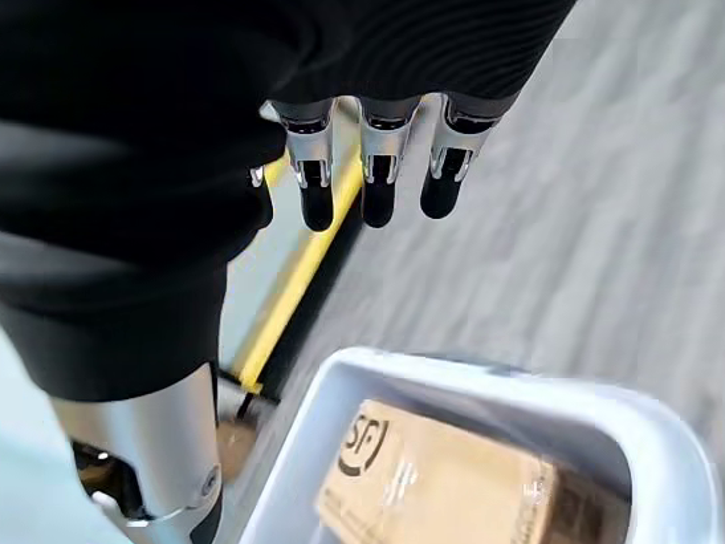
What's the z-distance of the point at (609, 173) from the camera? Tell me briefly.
The range from the camera to the point at (609, 173) is 86.4 centimeters.
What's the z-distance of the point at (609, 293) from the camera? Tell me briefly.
The range from the camera to the point at (609, 293) is 73.0 centimeters.
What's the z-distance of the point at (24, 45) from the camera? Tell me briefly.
The range from the camera to the point at (24, 45) is 4.3 centimeters.
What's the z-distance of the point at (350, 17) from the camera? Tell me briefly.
The range from the camera to the point at (350, 17) is 6.4 centimeters.
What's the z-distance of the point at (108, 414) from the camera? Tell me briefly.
The range from the camera to the point at (108, 414) is 6.7 centimeters.
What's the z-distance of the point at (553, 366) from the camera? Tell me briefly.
The range from the camera to the point at (553, 366) is 74.6 centimeters.
